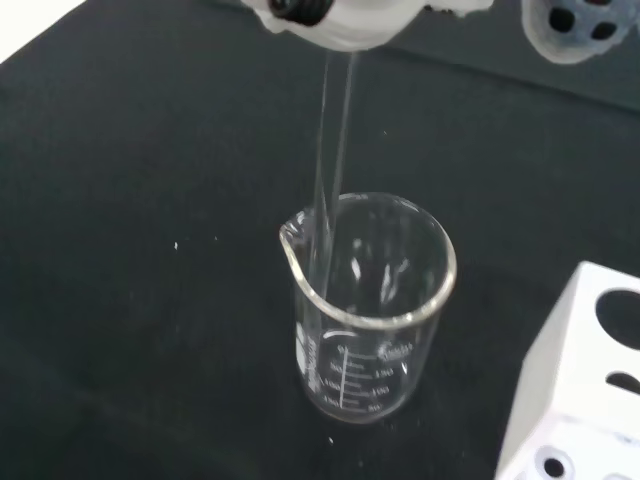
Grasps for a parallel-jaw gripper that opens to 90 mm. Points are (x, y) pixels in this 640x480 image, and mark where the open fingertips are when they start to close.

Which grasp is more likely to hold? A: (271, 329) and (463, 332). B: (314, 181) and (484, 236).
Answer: A

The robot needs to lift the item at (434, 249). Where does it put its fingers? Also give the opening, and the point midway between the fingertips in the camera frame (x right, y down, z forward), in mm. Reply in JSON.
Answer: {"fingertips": [[259, 277], [463, 306]], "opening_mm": 90, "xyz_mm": [16, 22, 268]}

